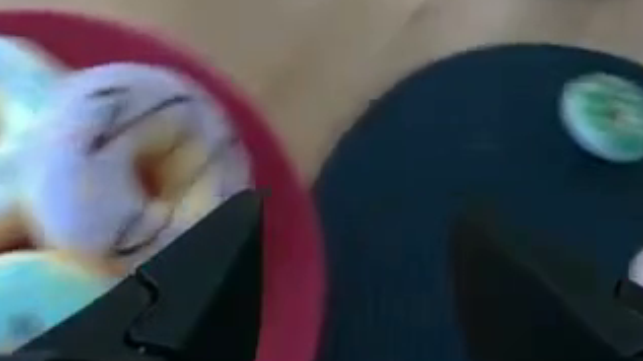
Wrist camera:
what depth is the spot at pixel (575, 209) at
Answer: about 13 inches
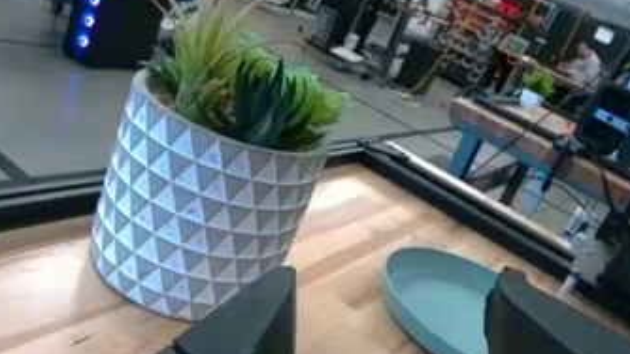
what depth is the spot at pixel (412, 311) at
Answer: about 20 inches
